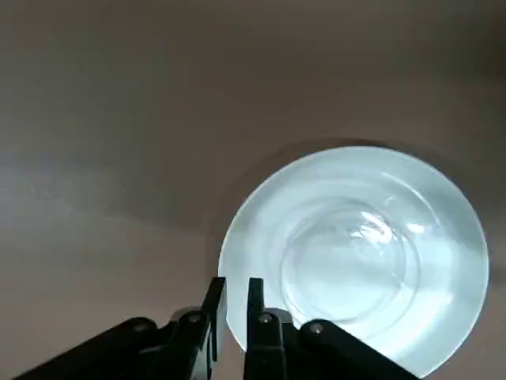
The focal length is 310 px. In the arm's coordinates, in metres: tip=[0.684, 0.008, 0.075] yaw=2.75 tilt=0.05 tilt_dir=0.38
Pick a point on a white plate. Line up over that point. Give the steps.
White plate: at (360, 239)
Spot straight below the gripper: (247, 252)
Offset right in the picture ≈ 0.080 m
Offset up in the picture ≈ 0.008 m
Picture right, in the arm's axes = (cos(yaw), sin(yaw)) = (cos(2.75), sin(2.75)) = (-0.924, 0.382)
Picture up, in the arm's axes = (-sin(yaw), cos(yaw)) = (-0.382, -0.924)
Move = offset right × picture right + offset up × picture up = 0.080 × (-0.924, 0.382) + 0.008 × (-0.382, -0.924) = (-0.077, 0.023) m
Target = tip + move = (0.684, 0.008) + (-0.077, 0.023) = (0.607, 0.031) m
Length of the move = √((-0.077)² + 0.023²) = 0.080 m
Lined up before the move (within 0.02 m)? 0.080 ≥ 0.02, so no
